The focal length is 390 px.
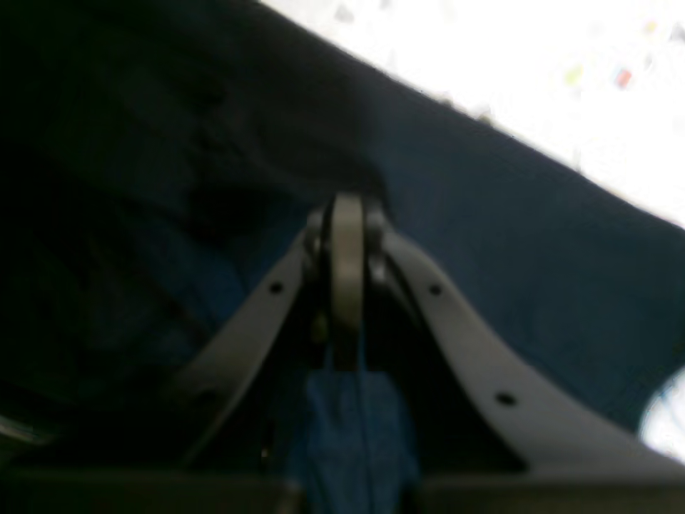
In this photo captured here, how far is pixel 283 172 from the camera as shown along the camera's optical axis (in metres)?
0.161

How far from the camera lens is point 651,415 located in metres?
0.240

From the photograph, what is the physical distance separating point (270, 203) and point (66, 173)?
0.253 feet

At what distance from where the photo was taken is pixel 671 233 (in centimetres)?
20.3

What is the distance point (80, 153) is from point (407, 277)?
138mm

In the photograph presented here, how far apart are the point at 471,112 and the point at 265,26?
0.317 ft

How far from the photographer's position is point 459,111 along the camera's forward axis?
0.178 meters

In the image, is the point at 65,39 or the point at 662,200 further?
the point at 662,200

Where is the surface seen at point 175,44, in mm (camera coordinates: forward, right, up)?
(161, -68, 86)

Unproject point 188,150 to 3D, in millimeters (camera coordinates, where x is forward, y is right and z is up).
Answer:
(155, -60, 41)

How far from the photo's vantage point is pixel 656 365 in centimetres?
21.7

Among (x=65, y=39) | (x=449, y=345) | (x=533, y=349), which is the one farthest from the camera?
(x=533, y=349)

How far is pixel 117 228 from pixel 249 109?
71 mm

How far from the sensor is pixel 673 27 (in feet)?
0.569

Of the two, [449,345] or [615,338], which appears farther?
[615,338]

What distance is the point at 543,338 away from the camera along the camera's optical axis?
0.196 m

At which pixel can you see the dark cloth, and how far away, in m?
[538,243], 0.191 m

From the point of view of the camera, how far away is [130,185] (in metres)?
0.153
